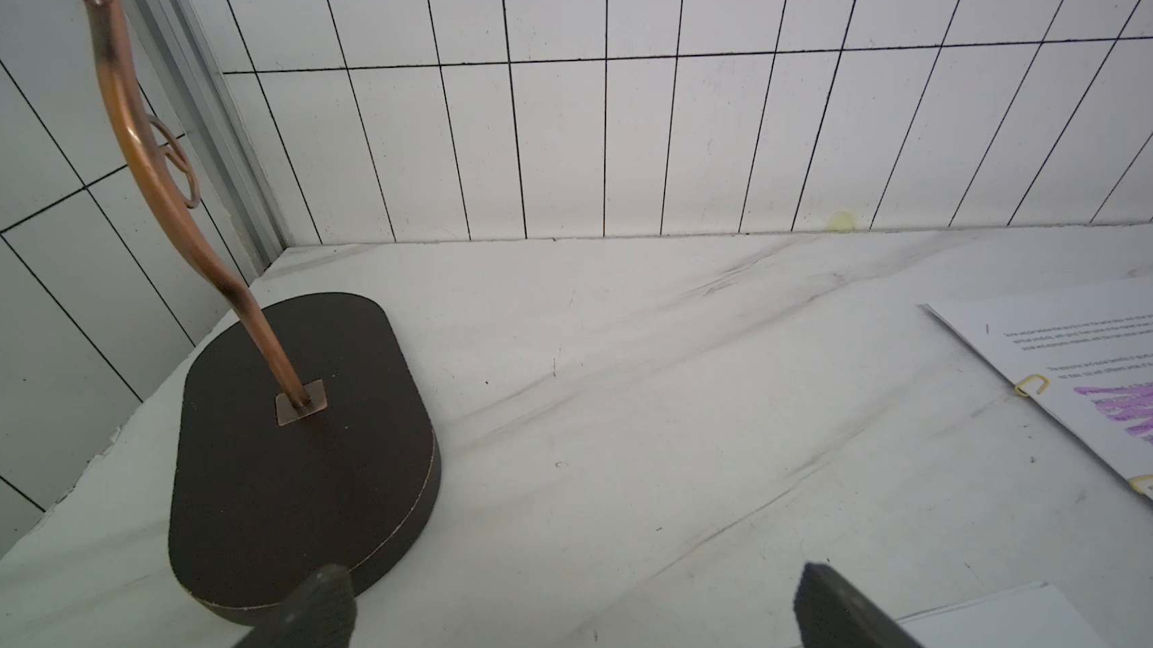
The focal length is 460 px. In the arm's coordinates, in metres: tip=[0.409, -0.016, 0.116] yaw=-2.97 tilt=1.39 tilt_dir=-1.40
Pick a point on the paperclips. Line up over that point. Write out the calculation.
Paperclips: pixel (1031, 385)
Spot straight below the gripper: below the picture
Gap right in the picture ≈ 0.272 m
Gap up in the picture ≈ 0.147 m
Picture right, in the arm's axes = (cos(yaw), sin(yaw)) = (cos(-2.97), sin(-2.97)) = (-0.985, -0.171)
Picture up, in the arm's axes = (-sin(yaw), cos(yaw)) = (0.171, -0.985)
Move = gap right * picture right + gap up * picture up = 0.272 * (-0.985, -0.171) + 0.147 * (0.171, -0.985) = (-0.243, -0.191) m
Target = tip + move = (0.409, -0.016) + (-0.243, -0.191) = (0.166, -0.207) m
Distance to move = sqrt((-0.243)^2 + (-0.191)^2) = 0.309 m
Lined up before the move (within 0.02 m)? 0.309 >= 0.02, so no
